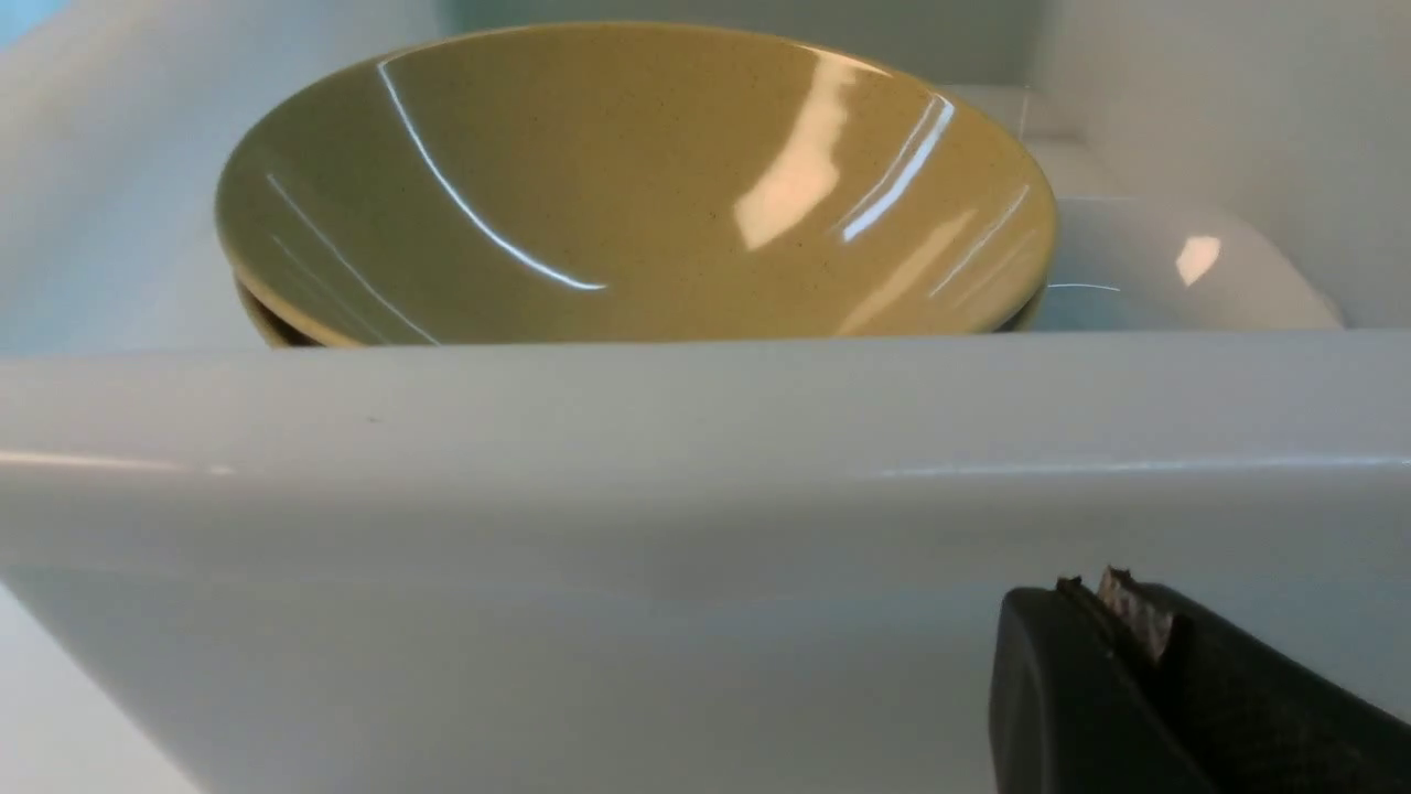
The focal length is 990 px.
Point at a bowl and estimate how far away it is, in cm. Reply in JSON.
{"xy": [620, 180], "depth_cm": 37.1}
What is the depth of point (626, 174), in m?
0.371
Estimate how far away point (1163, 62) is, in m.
0.469
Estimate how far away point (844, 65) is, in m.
0.360
